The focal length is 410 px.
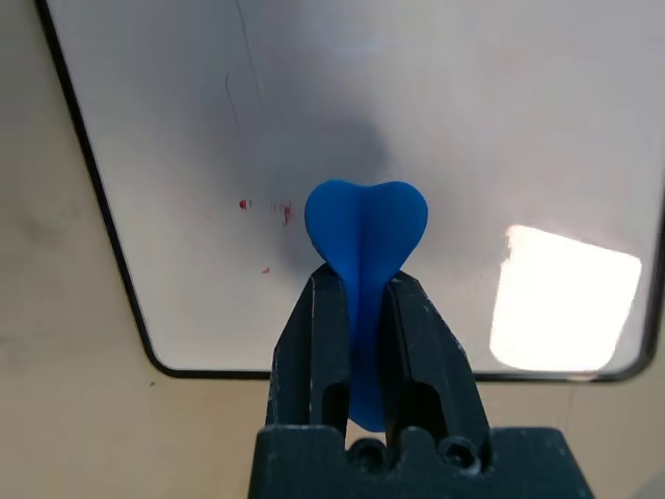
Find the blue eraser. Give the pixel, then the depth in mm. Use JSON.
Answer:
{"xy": [366, 230], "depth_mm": 108}

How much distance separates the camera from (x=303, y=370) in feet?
0.26

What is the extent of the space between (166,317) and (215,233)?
45mm

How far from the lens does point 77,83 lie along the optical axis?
14.5 centimetres

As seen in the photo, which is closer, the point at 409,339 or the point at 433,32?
the point at 409,339

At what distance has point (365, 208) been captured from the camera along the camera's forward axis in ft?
0.36

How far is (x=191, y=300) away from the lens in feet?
0.55

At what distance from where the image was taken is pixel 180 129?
0.15m

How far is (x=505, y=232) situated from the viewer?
0.14 meters

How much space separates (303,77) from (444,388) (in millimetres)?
105

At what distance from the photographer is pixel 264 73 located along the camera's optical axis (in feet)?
0.45

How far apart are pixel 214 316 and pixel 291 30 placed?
0.362ft

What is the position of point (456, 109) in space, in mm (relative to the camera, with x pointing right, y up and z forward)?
(41, 44, 128)

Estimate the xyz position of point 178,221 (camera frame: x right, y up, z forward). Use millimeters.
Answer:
(-57, 10, 157)

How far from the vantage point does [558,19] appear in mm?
117

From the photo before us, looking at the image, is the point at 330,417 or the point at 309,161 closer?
the point at 330,417

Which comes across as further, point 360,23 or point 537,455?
point 360,23

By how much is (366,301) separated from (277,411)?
0.134 feet
